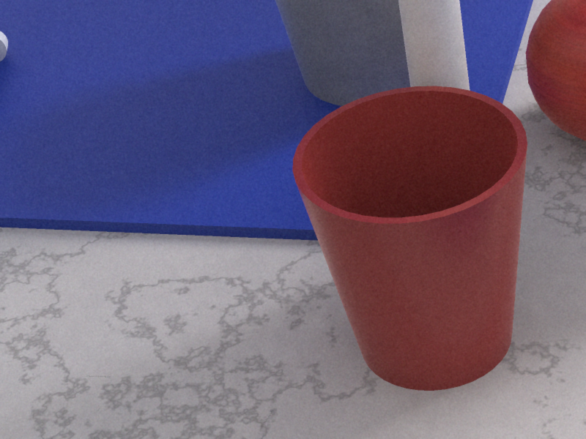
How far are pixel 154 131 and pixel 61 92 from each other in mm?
63

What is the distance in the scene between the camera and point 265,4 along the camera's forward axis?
78.3 cm

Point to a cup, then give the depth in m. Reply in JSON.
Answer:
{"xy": [428, 265], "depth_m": 0.517}

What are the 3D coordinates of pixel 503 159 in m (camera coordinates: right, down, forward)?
(0.071, -0.020, 0.549)

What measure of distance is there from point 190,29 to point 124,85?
0.168 feet

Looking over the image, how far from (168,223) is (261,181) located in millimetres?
43

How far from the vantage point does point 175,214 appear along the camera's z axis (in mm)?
659

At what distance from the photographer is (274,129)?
696 mm

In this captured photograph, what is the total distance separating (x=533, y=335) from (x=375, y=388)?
0.059m

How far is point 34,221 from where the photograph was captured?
0.673 metres

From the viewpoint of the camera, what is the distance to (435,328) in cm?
53.8

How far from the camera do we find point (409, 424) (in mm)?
550

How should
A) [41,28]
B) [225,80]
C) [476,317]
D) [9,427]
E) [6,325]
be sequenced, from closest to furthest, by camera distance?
[476,317]
[9,427]
[6,325]
[225,80]
[41,28]

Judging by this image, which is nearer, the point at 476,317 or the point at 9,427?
the point at 476,317

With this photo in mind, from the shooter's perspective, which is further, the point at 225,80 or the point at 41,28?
the point at 41,28

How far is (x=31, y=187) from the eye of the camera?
0.691m

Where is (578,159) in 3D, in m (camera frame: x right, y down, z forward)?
(0.114, -0.024, 0.653)

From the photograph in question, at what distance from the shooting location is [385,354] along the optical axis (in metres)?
0.555
